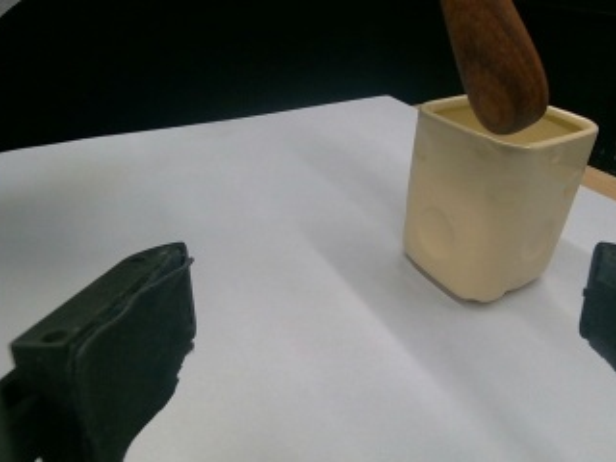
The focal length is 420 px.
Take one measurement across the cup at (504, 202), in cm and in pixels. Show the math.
True size ≈ 9.6 cm
Endpoints: (408, 190), (568, 211)
Apparent size = sqrt((568 - 408)^2 + (211 - 190)^2) = 161 px
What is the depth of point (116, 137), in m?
0.461
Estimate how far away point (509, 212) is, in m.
0.222
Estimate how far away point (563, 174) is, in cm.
22.7
